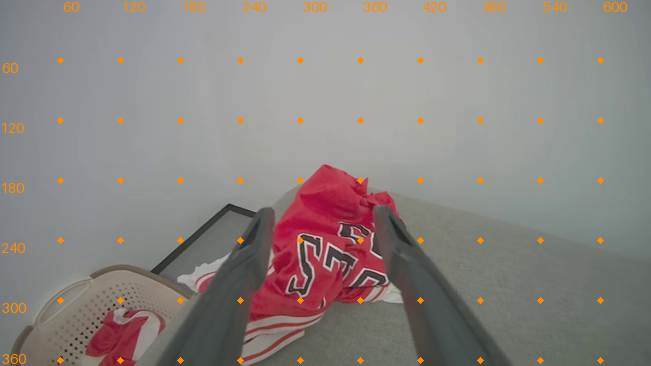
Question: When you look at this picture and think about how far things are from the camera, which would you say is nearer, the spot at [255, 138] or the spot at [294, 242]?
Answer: The spot at [294, 242] is nearer.

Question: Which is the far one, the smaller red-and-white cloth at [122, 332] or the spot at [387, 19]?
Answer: The farther one is the smaller red-and-white cloth at [122, 332].

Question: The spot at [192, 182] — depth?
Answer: That's 0.752 m.

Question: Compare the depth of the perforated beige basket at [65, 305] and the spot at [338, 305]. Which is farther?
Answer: My answer is the perforated beige basket at [65, 305].

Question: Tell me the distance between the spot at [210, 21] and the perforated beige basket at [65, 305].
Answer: Roughly 0.697 m in a straight line.

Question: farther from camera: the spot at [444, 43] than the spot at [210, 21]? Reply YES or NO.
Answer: NO.

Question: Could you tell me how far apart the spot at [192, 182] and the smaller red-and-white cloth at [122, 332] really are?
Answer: Roughly 0.403 m in a straight line.

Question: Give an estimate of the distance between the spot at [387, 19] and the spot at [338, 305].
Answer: Roughly 0.470 m in a straight line.

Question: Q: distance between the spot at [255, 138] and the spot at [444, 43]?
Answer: Just about 0.516 m.

